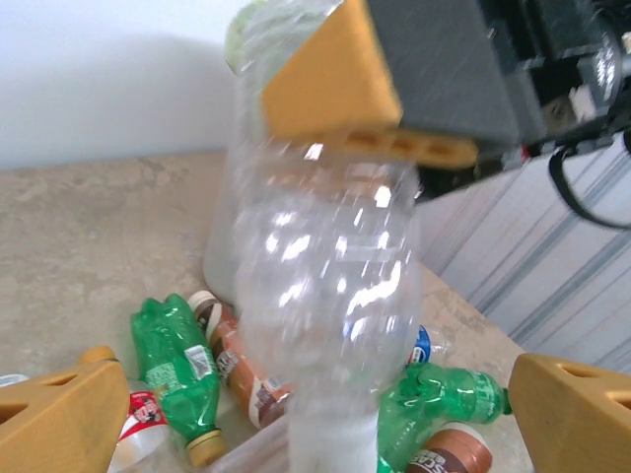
Point (490, 162) has a depth from the camera of 13.8 cm.
Depth comparison of point (141, 170) and point (528, 359): the farther is point (141, 170).
The camera's distance to point (458, 122) comes out to 10.0 cm.
